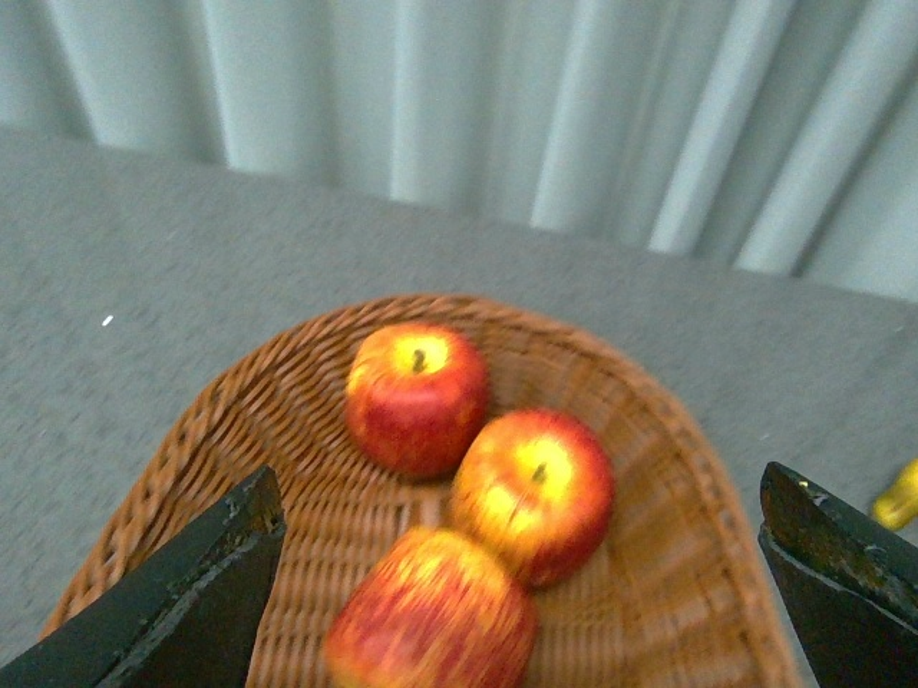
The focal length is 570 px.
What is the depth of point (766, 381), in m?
0.399
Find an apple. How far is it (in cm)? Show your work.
Location: (438, 617)
Edges: (344, 607), (534, 607)
Span in pixels = 534 - 344 = 190 px
Physical span ≈ 6.5 cm
Distance = focal length * physical span / span in pixels = 570 * 6.5 / 190 = 19.5 cm
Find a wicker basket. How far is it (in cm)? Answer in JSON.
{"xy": [670, 608], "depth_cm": 23.1}
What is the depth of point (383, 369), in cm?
25.6
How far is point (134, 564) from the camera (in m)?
0.203
